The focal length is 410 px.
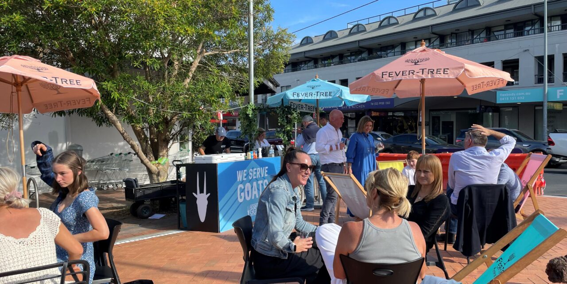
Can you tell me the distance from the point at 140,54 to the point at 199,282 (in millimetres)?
4488

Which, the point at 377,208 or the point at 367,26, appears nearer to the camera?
the point at 377,208

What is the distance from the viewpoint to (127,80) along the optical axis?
7.00 metres

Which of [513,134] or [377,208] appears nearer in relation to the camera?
[377,208]

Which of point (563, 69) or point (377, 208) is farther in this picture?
point (563, 69)

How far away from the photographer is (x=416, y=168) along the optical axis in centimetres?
404

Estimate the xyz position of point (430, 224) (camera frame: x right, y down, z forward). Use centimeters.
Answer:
(131, 73, 362)

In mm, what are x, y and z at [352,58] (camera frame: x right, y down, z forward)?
(6027, -7221, 35406)

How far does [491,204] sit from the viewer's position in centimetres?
437

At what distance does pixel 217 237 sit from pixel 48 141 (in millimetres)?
6525

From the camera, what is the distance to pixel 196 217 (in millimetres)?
6250

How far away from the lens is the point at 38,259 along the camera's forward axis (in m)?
2.38

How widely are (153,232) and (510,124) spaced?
2558cm

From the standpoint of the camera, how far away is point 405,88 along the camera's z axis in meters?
7.32

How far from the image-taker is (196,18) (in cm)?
749

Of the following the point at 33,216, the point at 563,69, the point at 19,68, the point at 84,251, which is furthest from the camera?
the point at 563,69

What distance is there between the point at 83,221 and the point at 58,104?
320 centimetres

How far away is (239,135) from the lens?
77.4 feet

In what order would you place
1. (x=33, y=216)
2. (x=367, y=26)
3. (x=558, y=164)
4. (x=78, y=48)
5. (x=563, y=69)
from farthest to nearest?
(x=367, y=26)
(x=563, y=69)
(x=558, y=164)
(x=78, y=48)
(x=33, y=216)

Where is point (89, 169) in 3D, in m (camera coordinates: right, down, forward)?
(-4.91, 0.70, 10.29)

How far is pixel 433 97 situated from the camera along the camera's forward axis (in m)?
26.8

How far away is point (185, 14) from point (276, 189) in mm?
4930

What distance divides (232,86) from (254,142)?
8.53 ft
